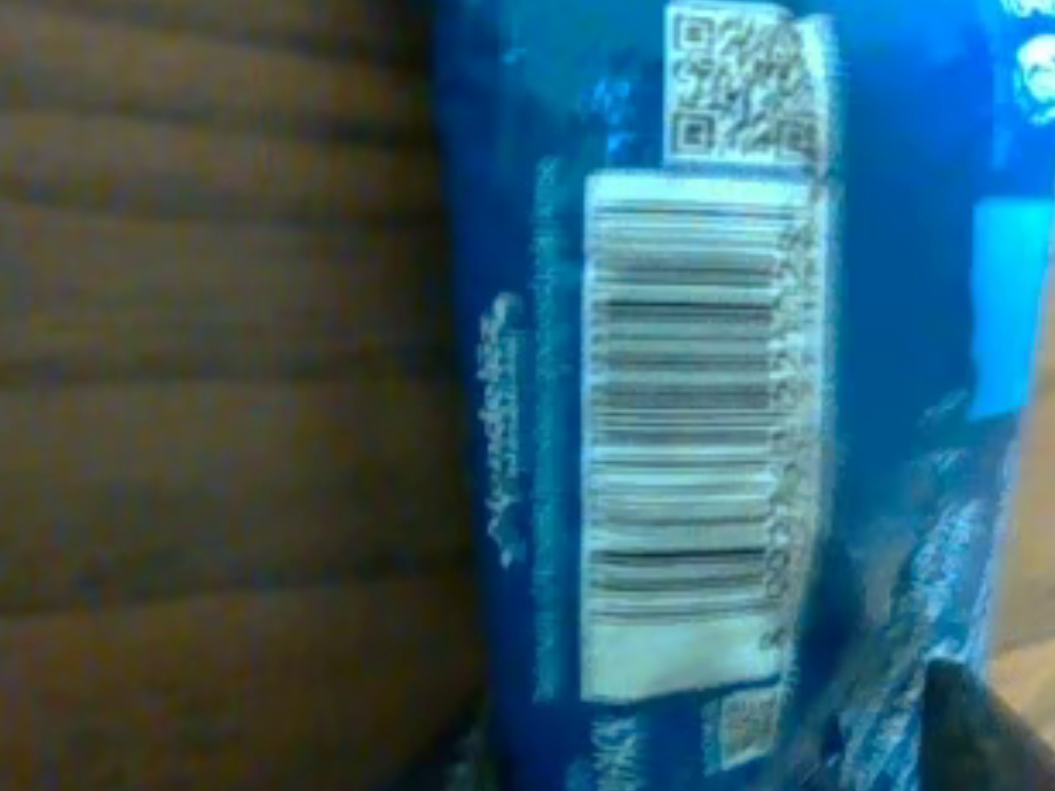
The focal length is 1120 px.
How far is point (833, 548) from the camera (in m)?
0.08
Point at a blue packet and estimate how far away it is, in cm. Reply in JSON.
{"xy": [764, 18], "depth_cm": 7.7}
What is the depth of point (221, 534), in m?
0.08
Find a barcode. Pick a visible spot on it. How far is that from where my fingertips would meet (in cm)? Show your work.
Where the fingertips would meet: pixel (678, 770), depth ≈ 9.5 cm
Barcode: pixel (702, 242), depth ≈ 7.6 cm
Forward = object depth - fingertip depth = 7.6 - 9.5 = -1.9 cm
Right of the fingertips ≈ 0.2 cm
Down from the fingertips ≈ -4.3 cm
Total distance = sqrt(forward^2 + right^2 + down^2) = sqrt((-1.9)^2 + 0.2^2 + (-4.3)^2) = 4.7 cm
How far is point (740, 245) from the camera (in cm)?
7.7
